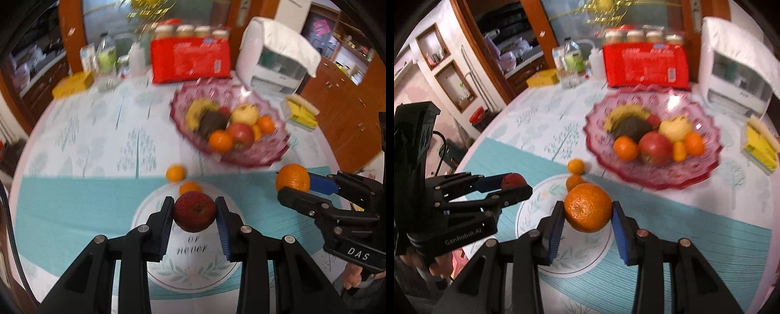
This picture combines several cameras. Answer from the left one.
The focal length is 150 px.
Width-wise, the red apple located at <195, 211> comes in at 1.2 inches.
